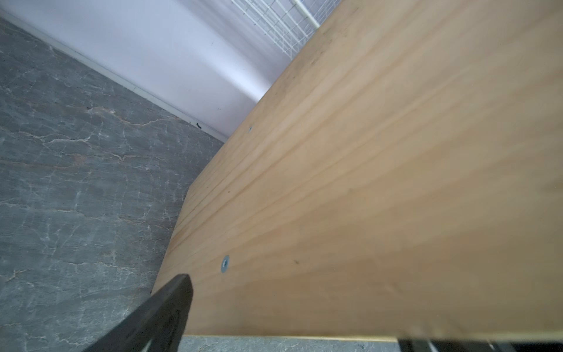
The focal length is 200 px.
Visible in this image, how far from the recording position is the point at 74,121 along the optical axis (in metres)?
0.29

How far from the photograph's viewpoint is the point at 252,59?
363 millimetres

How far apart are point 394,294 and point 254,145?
150 mm

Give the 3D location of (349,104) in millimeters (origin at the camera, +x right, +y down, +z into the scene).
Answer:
(32, -31, 96)

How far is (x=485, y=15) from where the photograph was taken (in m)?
0.06

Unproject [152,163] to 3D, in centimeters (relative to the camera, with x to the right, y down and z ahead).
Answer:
(-22.2, -1.6, 33.3)

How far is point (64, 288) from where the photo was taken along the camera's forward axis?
8.46 inches

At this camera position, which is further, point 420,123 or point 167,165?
point 167,165

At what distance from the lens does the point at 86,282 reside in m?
0.23

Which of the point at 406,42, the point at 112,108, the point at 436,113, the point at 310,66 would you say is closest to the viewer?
the point at 436,113

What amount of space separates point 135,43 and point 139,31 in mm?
24

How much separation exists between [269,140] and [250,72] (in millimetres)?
277

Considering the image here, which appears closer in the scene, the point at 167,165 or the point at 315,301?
the point at 315,301

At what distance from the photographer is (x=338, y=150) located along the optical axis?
90mm

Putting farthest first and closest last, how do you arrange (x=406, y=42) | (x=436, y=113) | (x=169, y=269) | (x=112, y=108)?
(x=112, y=108) > (x=169, y=269) > (x=406, y=42) > (x=436, y=113)

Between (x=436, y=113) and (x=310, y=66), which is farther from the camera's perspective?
(x=310, y=66)

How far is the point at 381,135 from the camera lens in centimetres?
7.4

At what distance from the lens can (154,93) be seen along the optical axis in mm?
399

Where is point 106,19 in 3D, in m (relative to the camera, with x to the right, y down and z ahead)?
(-0.279, -0.224, 0.308)

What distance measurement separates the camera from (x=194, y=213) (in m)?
0.25

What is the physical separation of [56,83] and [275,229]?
0.41m

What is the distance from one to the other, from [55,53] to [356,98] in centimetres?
46.5

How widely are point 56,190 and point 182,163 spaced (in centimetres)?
15.9
